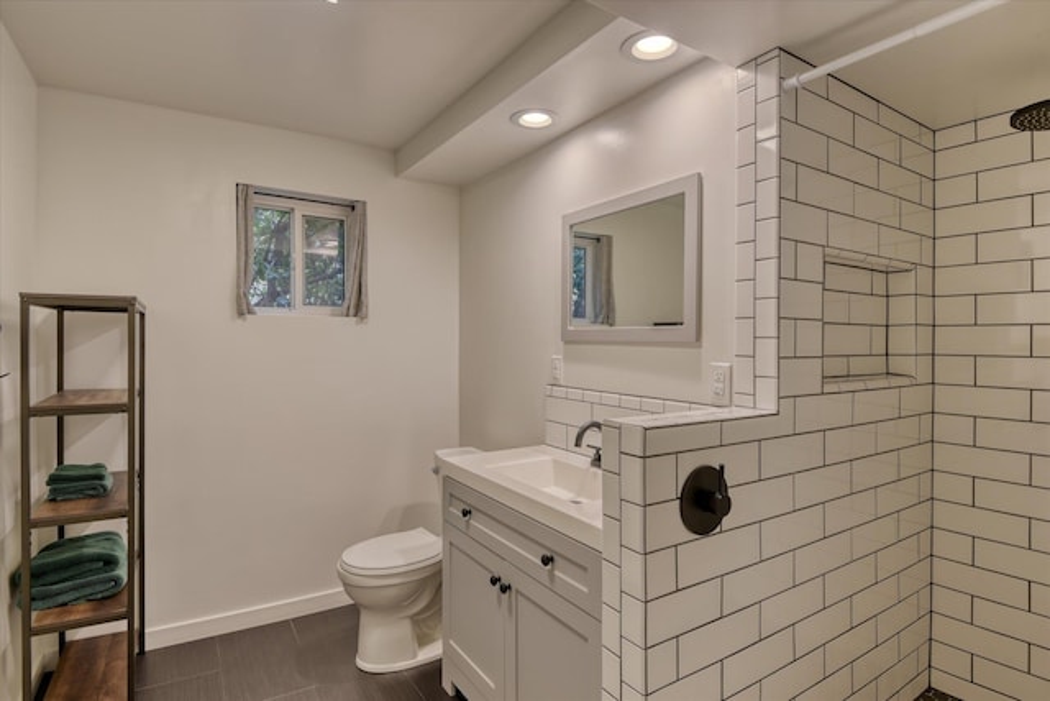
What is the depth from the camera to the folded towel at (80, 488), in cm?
212.1
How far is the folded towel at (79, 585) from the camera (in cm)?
203.9
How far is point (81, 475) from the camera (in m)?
2.131
